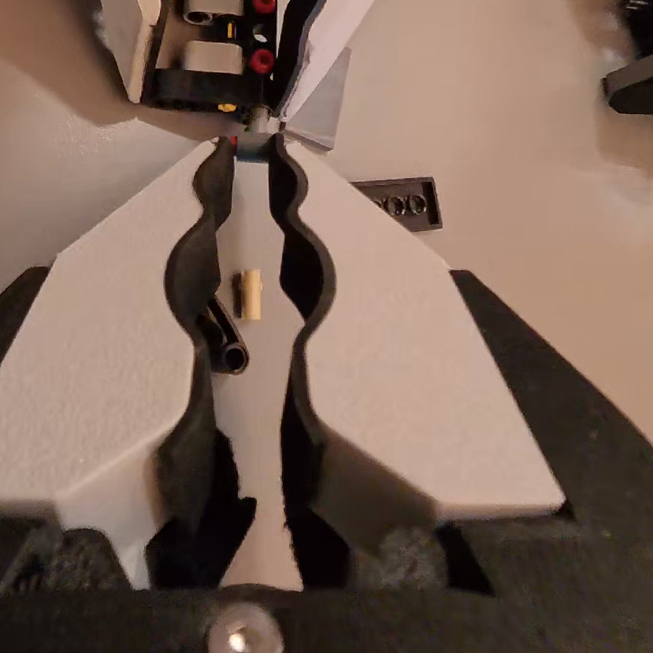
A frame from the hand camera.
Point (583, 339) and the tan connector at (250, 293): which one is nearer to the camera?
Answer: the tan connector at (250, 293)
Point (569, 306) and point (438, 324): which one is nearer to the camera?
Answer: point (438, 324)
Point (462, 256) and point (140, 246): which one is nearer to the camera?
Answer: point (140, 246)
